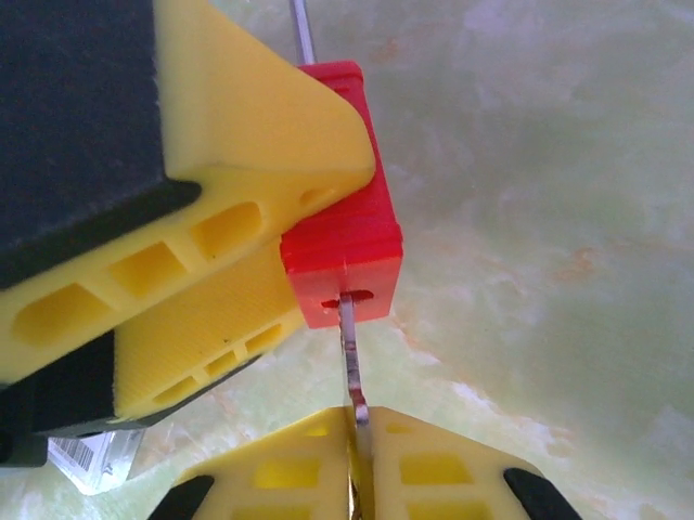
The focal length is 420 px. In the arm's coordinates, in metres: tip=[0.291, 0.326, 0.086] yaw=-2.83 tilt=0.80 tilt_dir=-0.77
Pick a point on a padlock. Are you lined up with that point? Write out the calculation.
Padlock: at (341, 255)
Where the gripper would land if lowered straight down: (441, 402)
Gap right in the picture ≈ 0.013 m (as if seen from straight overhead; perspective puts the point's pixel left of the landing spot)
Gap up in the picture ≈ 0.030 m
Picture right, in the arm's axes = (cos(yaw), sin(yaw)) = (cos(-2.83), sin(-2.83)) = (-0.952, -0.307)
Picture up, in the arm's axes = (-sin(yaw), cos(yaw)) = (0.307, -0.952)
Move = gap right × picture right + gap up × picture up = 0.013 × (-0.952, -0.307) + 0.030 × (0.307, -0.952) = (-0.003, -0.033) m
Target = tip + move = (0.291, 0.326) + (-0.003, -0.033) = (0.288, 0.293) m
Distance to move = √((-0.003)² + (-0.033)²) = 0.033 m
Lined up (within 0.02 m)? 0.033 ≥ 0.02, so no
